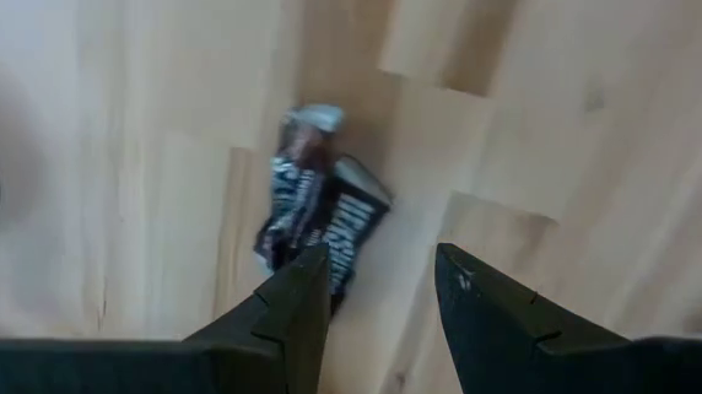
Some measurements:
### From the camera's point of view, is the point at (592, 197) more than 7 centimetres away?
Yes.

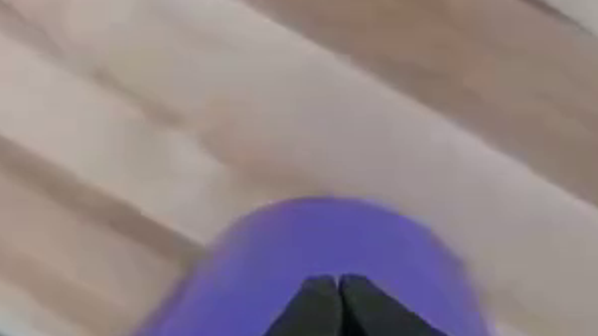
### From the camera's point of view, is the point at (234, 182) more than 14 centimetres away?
Yes.

